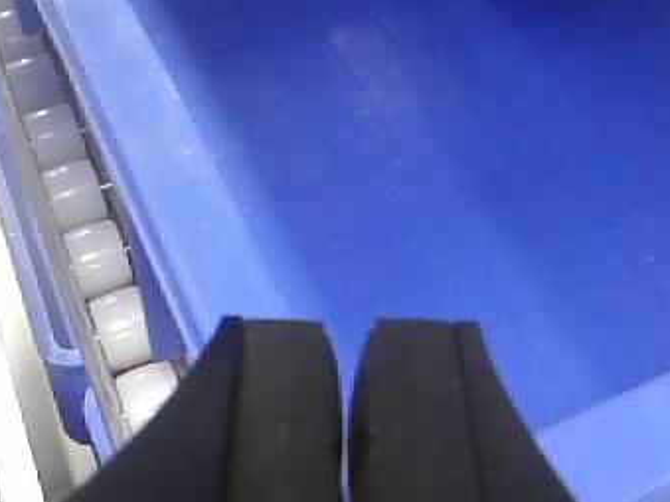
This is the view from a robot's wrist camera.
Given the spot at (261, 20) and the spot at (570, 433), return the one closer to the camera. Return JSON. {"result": "spot at (570, 433)"}
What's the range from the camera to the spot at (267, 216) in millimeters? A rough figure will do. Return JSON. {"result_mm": 401}
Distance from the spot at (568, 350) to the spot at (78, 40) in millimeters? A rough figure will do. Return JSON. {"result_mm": 232}
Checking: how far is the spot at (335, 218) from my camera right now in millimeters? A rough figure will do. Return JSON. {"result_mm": 405}
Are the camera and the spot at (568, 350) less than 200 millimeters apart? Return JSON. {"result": false}
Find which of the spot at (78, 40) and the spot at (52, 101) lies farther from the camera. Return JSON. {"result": "spot at (52, 101)"}
